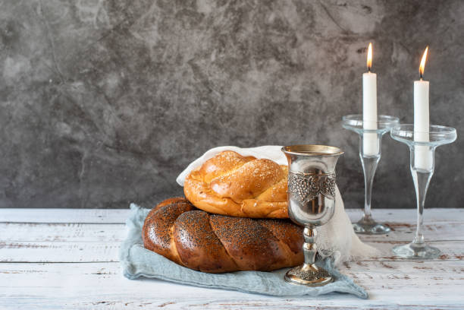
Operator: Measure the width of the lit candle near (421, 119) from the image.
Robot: 1.5 centimetres
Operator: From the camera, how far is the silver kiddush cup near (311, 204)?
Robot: 82.0 centimetres
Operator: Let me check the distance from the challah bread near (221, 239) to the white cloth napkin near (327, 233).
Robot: 13.1 centimetres
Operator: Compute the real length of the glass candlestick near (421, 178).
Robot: 15.2 centimetres
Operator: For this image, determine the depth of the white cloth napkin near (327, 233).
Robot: 91.2 centimetres
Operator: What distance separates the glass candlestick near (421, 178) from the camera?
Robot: 91.3 centimetres
